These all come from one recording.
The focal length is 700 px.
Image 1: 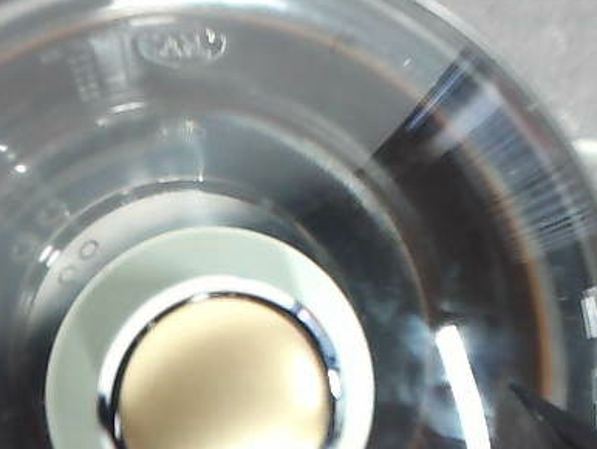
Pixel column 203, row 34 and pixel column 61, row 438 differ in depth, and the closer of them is pixel column 61, row 438.
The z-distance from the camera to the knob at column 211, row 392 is 12.6 centimetres.
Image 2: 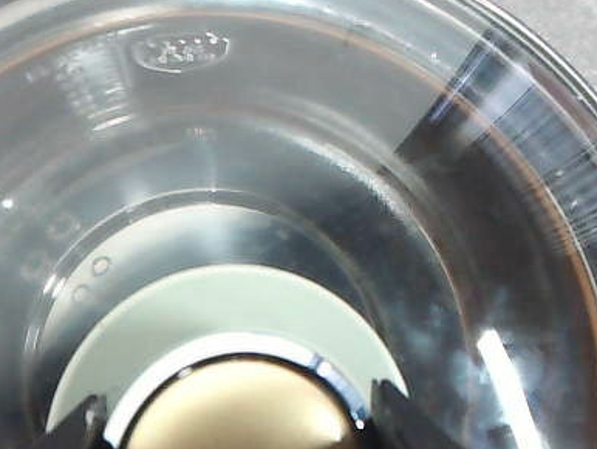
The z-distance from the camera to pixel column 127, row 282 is 20.2 centimetres.
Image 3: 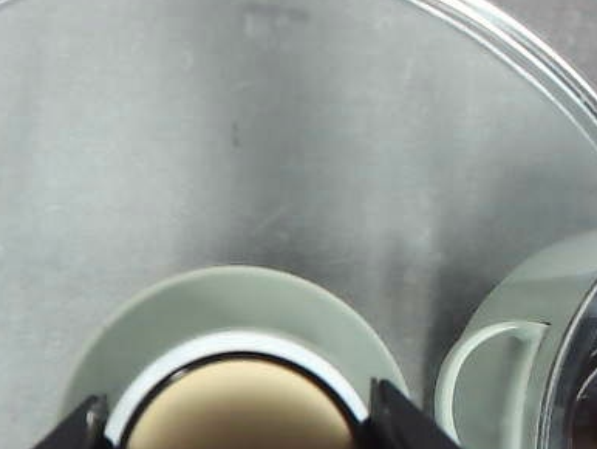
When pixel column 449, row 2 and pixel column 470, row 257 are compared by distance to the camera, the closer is pixel column 449, row 2.
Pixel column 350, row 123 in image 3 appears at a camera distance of 45.3 centimetres.
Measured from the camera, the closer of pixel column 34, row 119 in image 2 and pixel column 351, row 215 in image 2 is pixel column 34, row 119 in image 2.
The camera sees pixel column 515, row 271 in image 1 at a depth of 22.0 centimetres.
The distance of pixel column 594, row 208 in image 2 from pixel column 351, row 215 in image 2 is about 7.0 centimetres.
